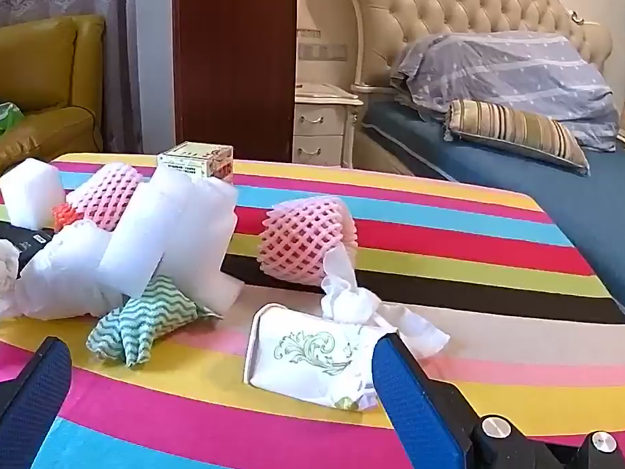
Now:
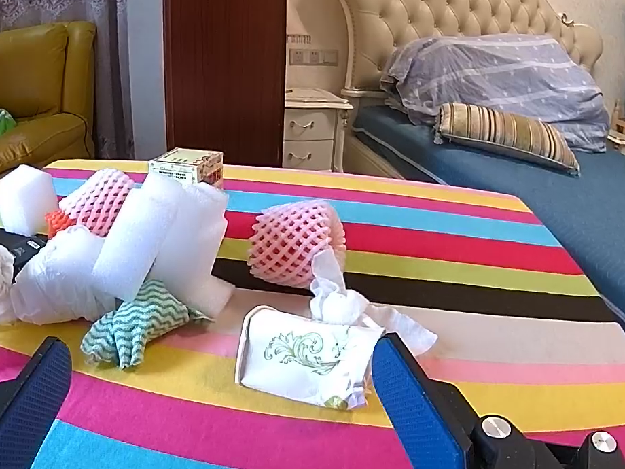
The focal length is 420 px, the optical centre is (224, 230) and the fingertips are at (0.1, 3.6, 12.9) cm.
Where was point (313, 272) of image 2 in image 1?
[324, 270]
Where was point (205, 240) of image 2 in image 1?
[214, 235]
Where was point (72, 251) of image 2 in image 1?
[78, 245]
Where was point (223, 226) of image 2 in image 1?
[233, 221]
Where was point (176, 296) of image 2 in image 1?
[185, 292]
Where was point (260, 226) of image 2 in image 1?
[271, 221]
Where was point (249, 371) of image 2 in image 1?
[258, 370]
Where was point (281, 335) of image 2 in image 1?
[292, 334]
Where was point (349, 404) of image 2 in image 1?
[360, 406]
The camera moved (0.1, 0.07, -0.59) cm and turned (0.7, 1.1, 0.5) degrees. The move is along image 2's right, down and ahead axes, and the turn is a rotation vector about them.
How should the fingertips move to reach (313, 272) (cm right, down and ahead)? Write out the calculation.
Same point in image 1: (324, 270)
Lens distortion: small
Without the rotation = (324, 270) rotated by (-0.7, -1.1, -0.5) degrees = (316, 274)
Parallax in x = 316 − 313 = 3 px, too small to triangulate
Depth by eye ≈ 31.7 cm
Right of the camera ≈ 6.9 cm
Down from the camera ≈ 3.3 cm
Offset = (right, down, depth) − fingertips = (6.9, 3.3, 31.7) − (0.1, 3.6, 12.9) = (6.8, -0.3, 18.8) cm
Would closing now pinch that exact spot? no
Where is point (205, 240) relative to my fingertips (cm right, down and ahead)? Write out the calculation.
Same point in image 1: (214, 235)
Lens distortion: small
Without the rotation = (214, 235) rotated by (-0.7, -1.1, -0.5) degrees = (206, 240)
Parallax in x = 206 − 205 = 1 px, too small to triangulate
Depth by eye ≈ 30.8 cm
Right of the camera = (x − centre x) × depth / focal length = (205 − 224) × 30.8 / 420 = -1.4 cm
Down from the camera = (y − centre y) × depth / focal length = (240 − 230) × 30.8 / 420 = 0.7 cm
Offset = (right, down, depth) − fingertips = (-1.4, 0.7, 30.8) − (0.1, 3.6, 12.9) = (-1.5, -2.9, 17.9) cm
Would closing now pinch that exact spot? no
